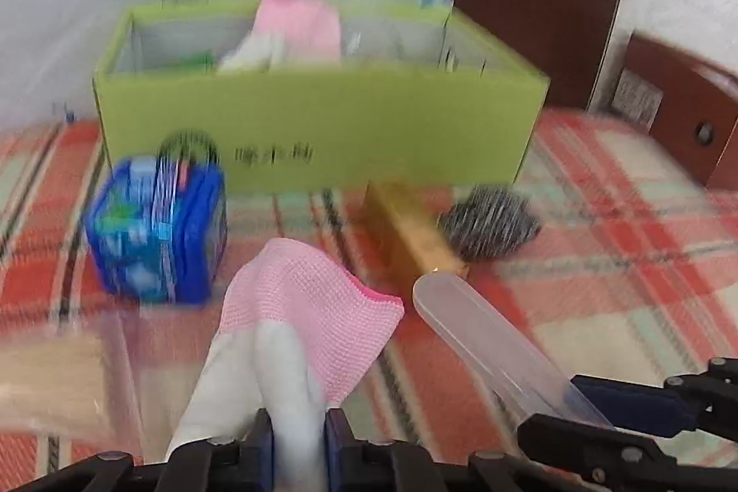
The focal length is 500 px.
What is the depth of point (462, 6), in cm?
38.0
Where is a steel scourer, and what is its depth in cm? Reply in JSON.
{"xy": [494, 226], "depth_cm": 26.0}
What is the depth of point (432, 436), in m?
0.205
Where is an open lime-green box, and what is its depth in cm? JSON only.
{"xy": [321, 116], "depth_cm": 27.0}
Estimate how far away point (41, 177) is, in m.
0.314
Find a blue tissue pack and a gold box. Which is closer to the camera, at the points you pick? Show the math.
Blue tissue pack: pixel (158, 229), depth ≈ 20.8 cm
Gold box: pixel (407, 236), depth ≈ 24.7 cm
Comparison: 20.8 < 24.7
Answer: blue tissue pack
